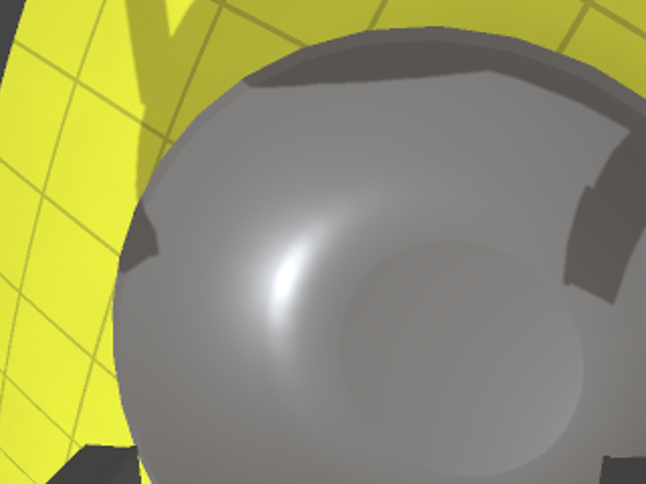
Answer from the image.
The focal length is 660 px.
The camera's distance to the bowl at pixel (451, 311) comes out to 187mm.
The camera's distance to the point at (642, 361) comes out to 160mm.
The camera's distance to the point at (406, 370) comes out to 196mm.
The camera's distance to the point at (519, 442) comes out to 184mm.
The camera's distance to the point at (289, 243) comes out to 197mm.
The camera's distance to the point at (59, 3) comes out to 236mm.
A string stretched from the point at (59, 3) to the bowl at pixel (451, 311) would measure 188mm.
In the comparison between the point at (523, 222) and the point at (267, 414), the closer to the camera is the point at (523, 222).
